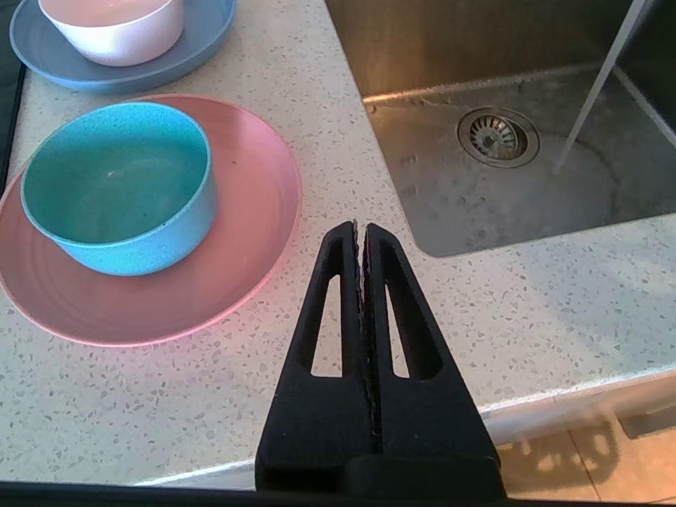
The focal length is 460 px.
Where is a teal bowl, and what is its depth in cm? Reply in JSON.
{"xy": [120, 196], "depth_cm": 32.6}
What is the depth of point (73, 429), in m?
0.259
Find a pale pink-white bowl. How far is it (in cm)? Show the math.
Pixel: (120, 32)
Endpoints: (62, 33), (180, 33)
Size in the image = 180 - 62 = 118 px
Actual size ~ 9.5 cm
Distance = focal length * actual size / size in the image = 460 * 9.5 / 118 = 37.0 cm
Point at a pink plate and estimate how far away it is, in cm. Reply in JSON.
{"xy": [98, 308], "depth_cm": 29.3}
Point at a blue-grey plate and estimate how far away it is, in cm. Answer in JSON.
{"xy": [41, 46], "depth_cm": 39.7}
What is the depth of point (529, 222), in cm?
60.6
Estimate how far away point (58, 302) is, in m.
0.291
